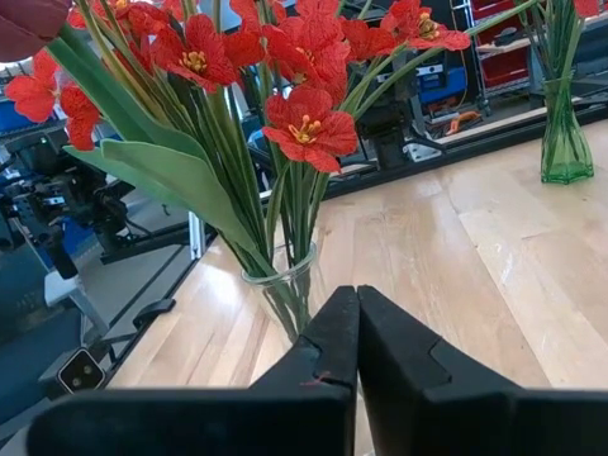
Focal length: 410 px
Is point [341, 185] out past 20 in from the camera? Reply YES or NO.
YES
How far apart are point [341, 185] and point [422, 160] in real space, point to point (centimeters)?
approx. 15.3 cm
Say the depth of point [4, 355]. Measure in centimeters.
approx. 145.5 cm
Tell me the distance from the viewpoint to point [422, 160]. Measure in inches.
approx. 28.4 in
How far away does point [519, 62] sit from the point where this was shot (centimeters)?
approx. 338.1 cm
